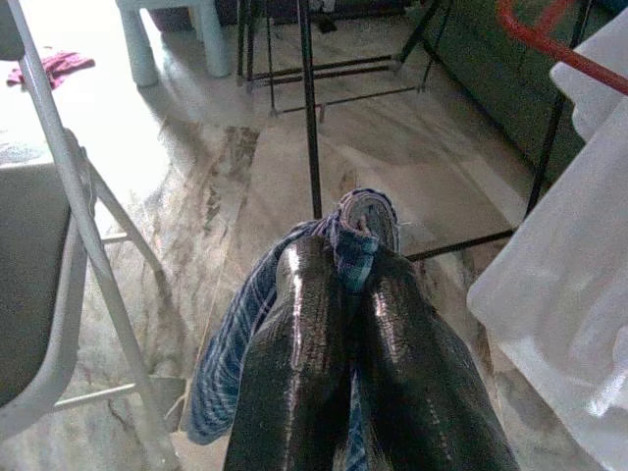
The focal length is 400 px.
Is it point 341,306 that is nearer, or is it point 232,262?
point 341,306

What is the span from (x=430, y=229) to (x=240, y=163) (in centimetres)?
50.8

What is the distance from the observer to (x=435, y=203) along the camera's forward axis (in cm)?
101.4

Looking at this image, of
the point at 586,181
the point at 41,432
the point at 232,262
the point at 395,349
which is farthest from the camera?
the point at 232,262

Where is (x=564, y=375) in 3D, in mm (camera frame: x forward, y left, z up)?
(644, -399, -225)

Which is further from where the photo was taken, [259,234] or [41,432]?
[259,234]

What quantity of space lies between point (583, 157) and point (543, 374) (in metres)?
0.40

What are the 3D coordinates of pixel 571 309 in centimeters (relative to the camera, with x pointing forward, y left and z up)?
(58.7, -37.4, -10.9)

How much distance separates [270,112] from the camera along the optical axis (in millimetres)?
1179

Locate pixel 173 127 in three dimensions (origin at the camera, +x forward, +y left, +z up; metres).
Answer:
(1.108, 0.398, 0.301)

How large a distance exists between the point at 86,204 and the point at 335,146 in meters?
0.75

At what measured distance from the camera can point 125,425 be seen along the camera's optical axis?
2.204 ft

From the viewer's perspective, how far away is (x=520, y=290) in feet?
2.19

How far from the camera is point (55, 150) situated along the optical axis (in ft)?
1.38

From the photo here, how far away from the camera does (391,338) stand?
2.49 inches

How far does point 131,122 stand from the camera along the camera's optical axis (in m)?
1.11

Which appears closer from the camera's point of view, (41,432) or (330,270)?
(330,270)

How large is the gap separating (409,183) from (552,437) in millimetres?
626

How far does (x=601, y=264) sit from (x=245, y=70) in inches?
42.29

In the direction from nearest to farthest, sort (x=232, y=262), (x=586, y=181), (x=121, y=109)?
(x=586, y=181) → (x=232, y=262) → (x=121, y=109)

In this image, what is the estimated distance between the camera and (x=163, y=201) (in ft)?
3.13

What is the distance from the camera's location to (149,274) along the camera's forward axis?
841 mm

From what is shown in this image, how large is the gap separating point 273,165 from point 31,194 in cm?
62.7
